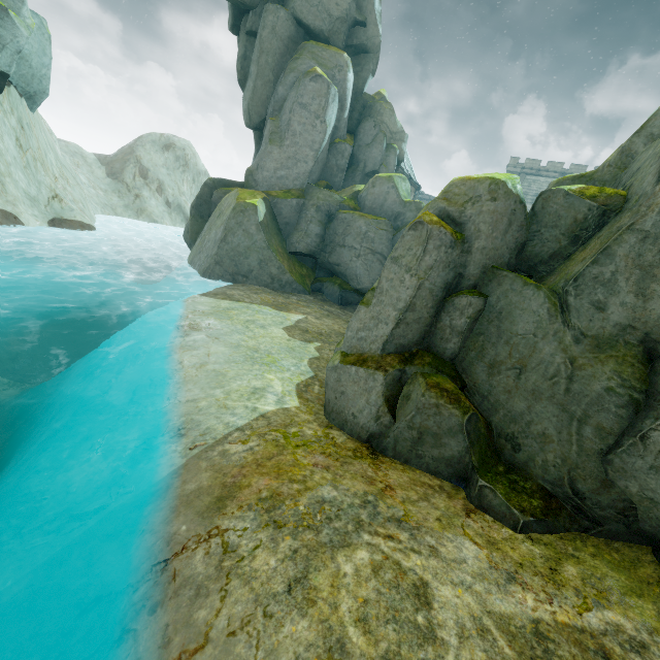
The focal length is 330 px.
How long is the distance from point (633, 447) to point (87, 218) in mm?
36536

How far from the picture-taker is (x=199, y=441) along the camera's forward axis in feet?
20.5

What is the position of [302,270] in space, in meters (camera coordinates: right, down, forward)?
(-1.92, -4.17, 23.22)

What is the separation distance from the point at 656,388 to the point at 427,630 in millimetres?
4291

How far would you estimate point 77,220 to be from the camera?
2547cm

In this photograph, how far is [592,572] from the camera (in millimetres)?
4281

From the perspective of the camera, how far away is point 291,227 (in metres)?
22.7

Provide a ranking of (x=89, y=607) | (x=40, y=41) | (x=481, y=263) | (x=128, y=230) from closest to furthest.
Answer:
(x=89, y=607), (x=481, y=263), (x=40, y=41), (x=128, y=230)

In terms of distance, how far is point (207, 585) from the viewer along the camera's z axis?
3828 millimetres

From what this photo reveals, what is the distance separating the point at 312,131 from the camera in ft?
73.5

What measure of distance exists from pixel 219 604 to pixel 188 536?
1133 millimetres

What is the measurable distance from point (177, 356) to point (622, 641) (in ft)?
32.9

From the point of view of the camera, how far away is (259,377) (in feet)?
29.4

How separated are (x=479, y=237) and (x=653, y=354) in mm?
3222

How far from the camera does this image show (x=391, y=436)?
629cm

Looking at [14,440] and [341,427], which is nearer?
[341,427]

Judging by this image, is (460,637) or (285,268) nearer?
(460,637)

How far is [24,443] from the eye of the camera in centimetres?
877

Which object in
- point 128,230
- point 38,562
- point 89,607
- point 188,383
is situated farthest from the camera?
point 128,230

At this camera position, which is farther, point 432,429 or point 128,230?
point 128,230

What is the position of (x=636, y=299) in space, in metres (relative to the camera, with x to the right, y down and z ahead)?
(4.55, -0.45, 4.89)

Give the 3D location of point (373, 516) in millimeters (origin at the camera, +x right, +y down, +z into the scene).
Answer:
(619, 2629, 4660)

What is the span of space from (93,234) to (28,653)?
29638 millimetres
